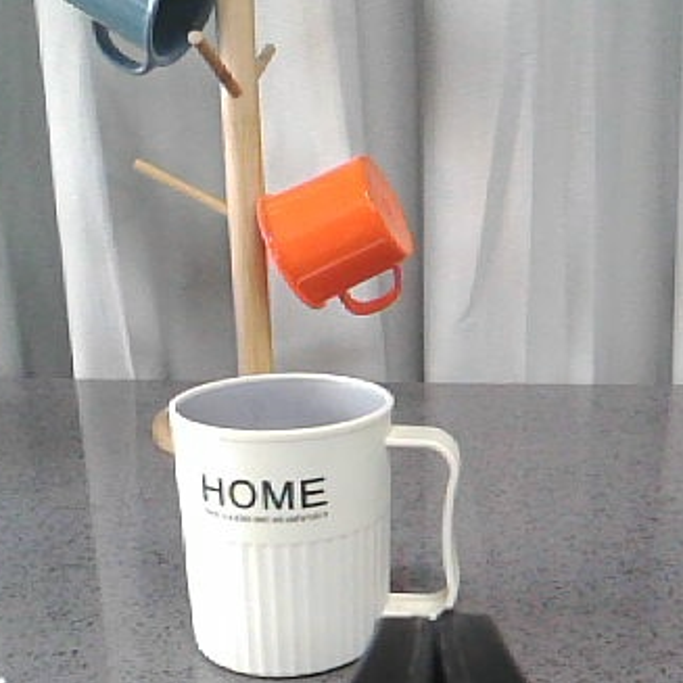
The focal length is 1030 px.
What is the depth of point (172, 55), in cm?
61.1
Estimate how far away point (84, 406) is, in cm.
71.6
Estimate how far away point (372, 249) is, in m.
0.602
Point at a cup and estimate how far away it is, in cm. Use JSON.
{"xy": [280, 454], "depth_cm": 34.6}
